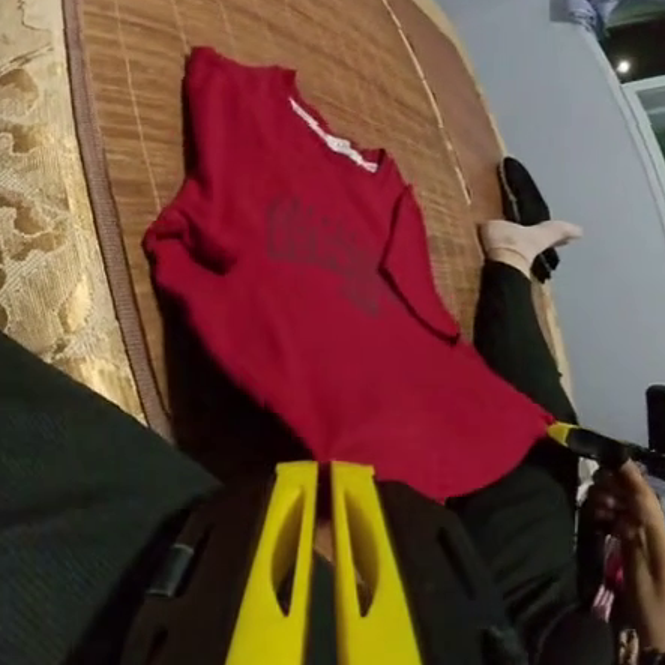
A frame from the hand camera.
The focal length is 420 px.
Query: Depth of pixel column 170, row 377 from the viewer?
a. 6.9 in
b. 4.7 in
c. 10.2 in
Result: c.
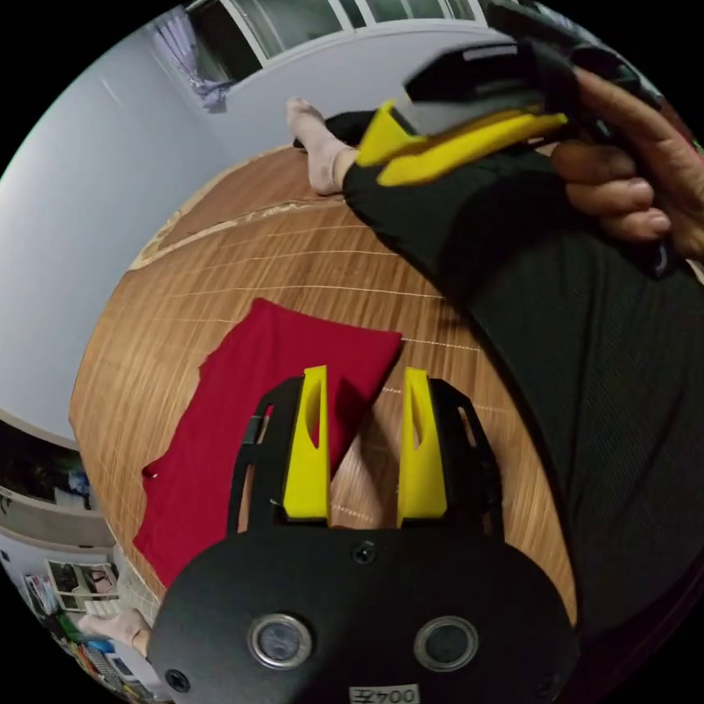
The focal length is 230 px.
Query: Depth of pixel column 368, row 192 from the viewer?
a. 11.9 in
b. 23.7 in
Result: a.
